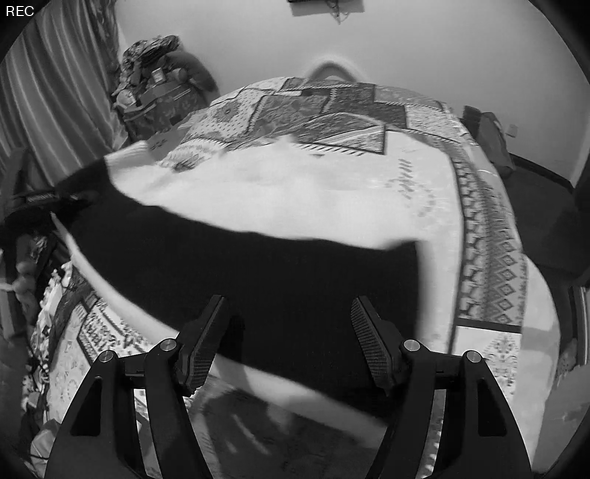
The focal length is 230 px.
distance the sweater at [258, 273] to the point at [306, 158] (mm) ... 169
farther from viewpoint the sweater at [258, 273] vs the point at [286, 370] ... sweater at [258, 273]
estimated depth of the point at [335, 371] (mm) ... 102
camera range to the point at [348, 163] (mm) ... 250
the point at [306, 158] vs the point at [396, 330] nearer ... point at [396, 330]
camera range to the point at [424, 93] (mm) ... 978
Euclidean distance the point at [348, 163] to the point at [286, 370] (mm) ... 227
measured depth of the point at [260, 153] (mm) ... 282
